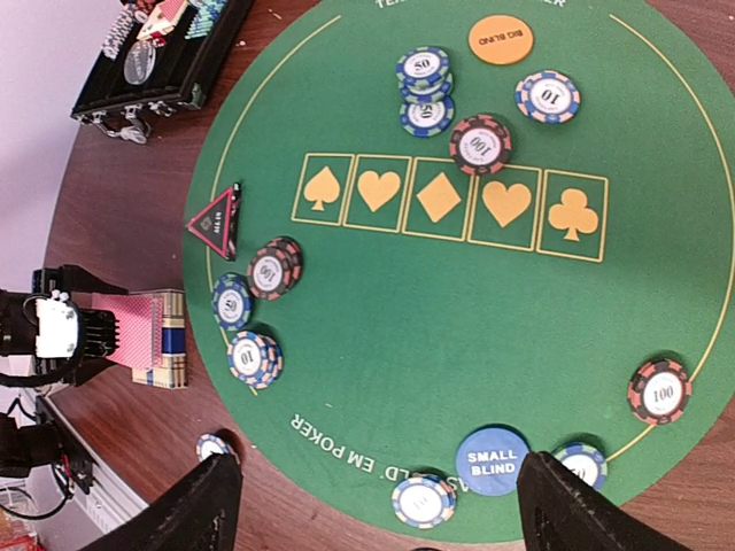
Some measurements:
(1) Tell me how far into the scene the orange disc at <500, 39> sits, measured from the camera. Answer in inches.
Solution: roughly 9.8 inches
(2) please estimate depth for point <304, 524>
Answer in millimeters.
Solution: roughly 269 millimeters
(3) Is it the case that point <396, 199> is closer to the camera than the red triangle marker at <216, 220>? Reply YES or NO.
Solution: YES
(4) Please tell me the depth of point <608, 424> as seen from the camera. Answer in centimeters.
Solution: roughly 20.1 centimeters
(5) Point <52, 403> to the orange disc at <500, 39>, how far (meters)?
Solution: roughly 0.735 meters
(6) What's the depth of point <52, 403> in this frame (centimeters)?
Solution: roughly 44.1 centimeters
